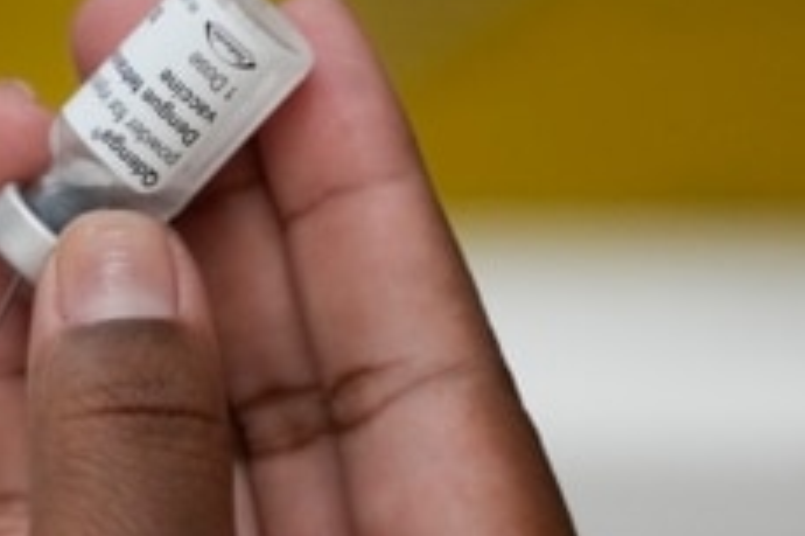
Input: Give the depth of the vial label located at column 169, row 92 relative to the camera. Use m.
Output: roughly 0.398 m
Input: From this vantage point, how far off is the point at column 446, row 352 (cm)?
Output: roughly 40.4 cm
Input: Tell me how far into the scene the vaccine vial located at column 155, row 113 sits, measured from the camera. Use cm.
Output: roughly 39.9 cm
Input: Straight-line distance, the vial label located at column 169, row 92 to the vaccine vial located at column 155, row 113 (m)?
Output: roughly 0.003 m
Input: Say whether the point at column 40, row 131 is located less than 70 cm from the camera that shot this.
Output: yes
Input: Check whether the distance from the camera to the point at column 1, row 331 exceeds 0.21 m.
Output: yes
